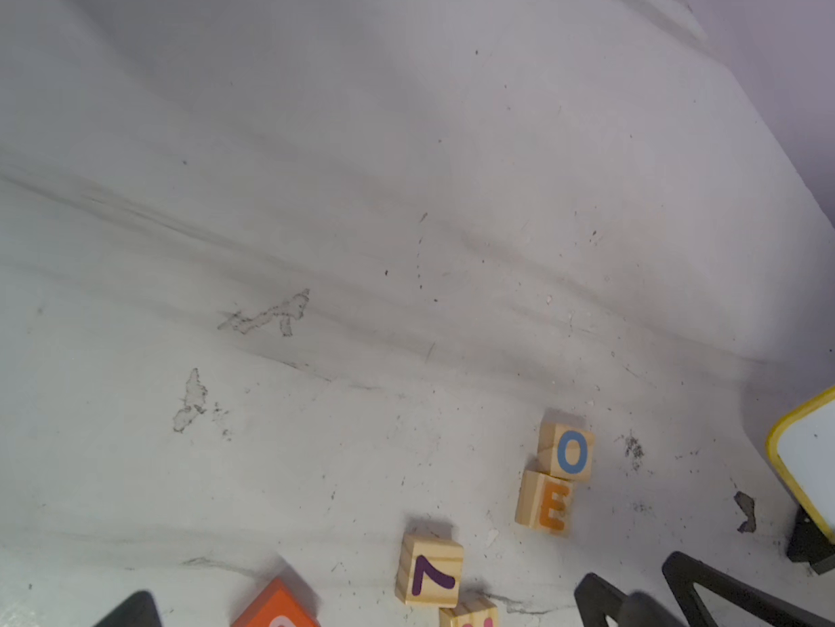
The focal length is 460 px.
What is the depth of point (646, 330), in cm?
32.6
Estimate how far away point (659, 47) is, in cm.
35.9
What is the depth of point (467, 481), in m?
0.26
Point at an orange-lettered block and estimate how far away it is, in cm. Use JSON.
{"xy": [543, 494], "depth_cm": 26.4}
